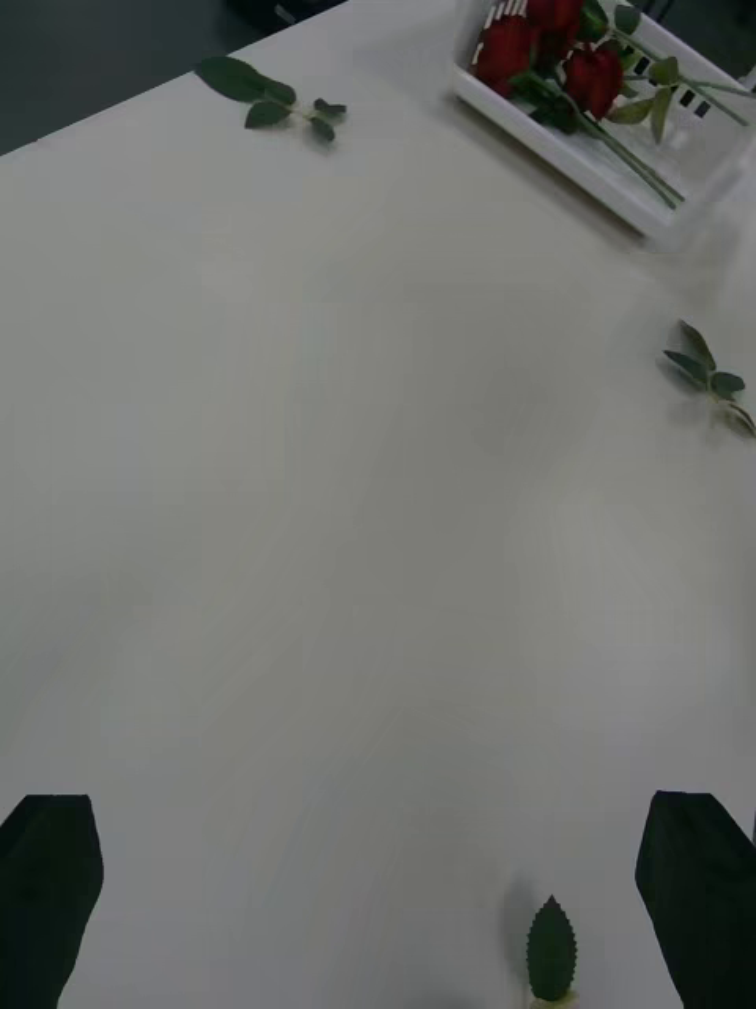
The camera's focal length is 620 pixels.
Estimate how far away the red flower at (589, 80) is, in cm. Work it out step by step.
Actual size ≈ 6.8 cm
Endpoints: (566, 79), (621, 83)
Apparent size = √((621 - 566)² + (83 - 79)²) = 55 px
Distance from the camera = focal length · actual size / apparent size = 620 · 6.8 / 55 = 76.7 cm
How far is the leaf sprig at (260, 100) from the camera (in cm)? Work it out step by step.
Actual size ≈ 14.5 cm
Endpoints: (197, 73), (334, 133)
Apparent size = √((334 - 197)² + (133 - 73)²) = 150 px
Distance from the camera = focal length · actual size / apparent size = 620 · 14.5 / 150 = 59.9 cm
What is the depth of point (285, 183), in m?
0.571
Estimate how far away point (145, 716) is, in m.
0.325
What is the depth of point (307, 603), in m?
0.384
